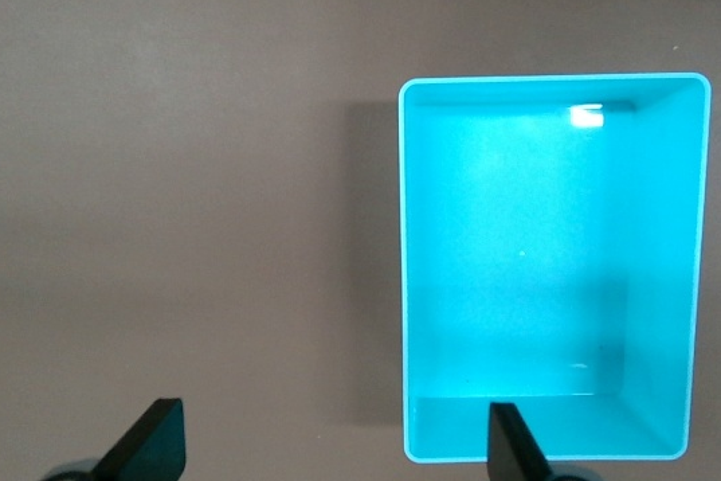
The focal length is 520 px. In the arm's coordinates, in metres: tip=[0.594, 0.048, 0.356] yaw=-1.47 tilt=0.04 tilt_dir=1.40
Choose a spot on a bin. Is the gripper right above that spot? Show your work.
Bin: at (406, 264)
Spot straight below the gripper: (373, 246)
Offset right in the picture ≈ 0.029 m
Offset up in the picture ≈ 0.002 m
Picture right, in the arm's axes = (cos(yaw), sin(yaw)) = (cos(-1.47), sin(-1.47)) = (0.101, -0.995)
Picture up, in the arm's axes = (-sin(yaw), cos(yaw)) = (0.995, 0.101)
Move = offset right · picture right + offset up · picture up = 0.029 · (0.101, -0.995) + 0.002 · (0.995, 0.101) = (0.005, -0.029) m
Target = tip + move = (0.594, 0.048) + (0.005, -0.029) = (0.599, 0.019) m
Distance to move = √(0.005² + (-0.029)²) = 0.029 m
Lined up (within 0.02 m)? 0.029 ≥ 0.02, so no
